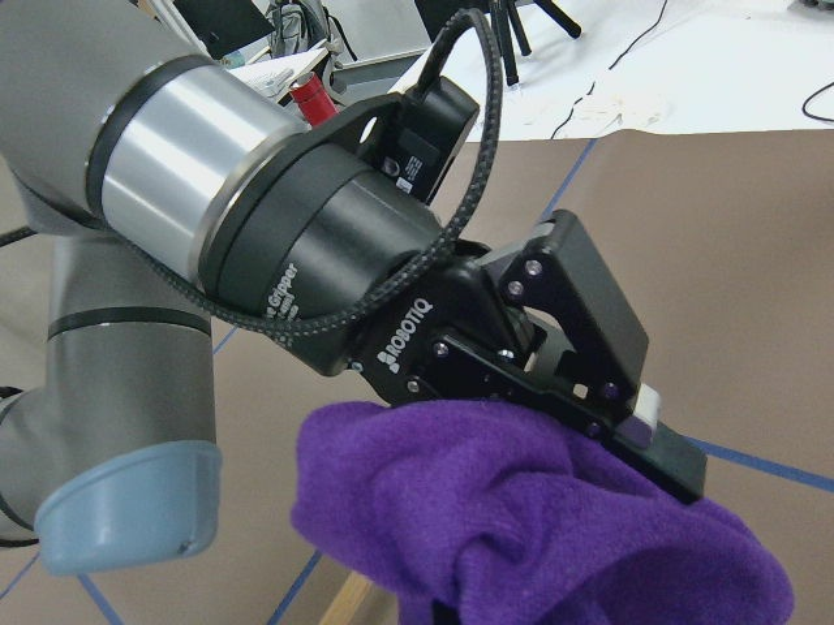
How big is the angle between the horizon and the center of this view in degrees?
38°
